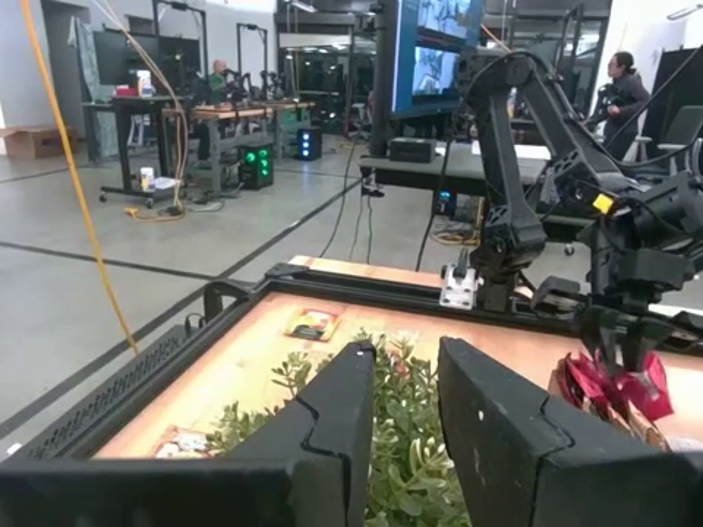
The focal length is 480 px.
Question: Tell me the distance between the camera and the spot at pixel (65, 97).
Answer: Estimated at 5.10 m.

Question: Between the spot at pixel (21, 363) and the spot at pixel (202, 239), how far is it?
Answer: Best guess: 1.70 m.

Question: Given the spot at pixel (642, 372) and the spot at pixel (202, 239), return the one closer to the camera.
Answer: Going with the spot at pixel (642, 372).

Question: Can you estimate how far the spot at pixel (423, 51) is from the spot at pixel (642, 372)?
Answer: 1.07 m or so.

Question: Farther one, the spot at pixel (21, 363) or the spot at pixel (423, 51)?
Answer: The spot at pixel (21, 363) is deeper.

